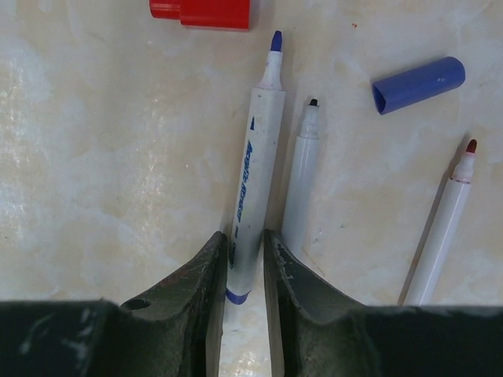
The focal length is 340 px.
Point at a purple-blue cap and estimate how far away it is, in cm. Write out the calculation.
Position in the image: (418, 84)
Opposite edges: (413, 68), (424, 100)
Size in the image = √((424 - 413)² + (100 - 68)²) = 34 px
True size ≈ 1.2 cm
Distance from the camera = focal length · true size / size in the image = 340 · 1.2 / 34 = 12.0 cm
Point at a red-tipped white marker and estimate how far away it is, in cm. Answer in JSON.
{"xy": [440, 228], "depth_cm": 14.4}
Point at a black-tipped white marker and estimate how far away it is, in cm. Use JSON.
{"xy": [302, 177], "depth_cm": 13.8}
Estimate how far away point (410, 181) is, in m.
0.14
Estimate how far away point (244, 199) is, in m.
0.14
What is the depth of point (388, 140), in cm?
13.8
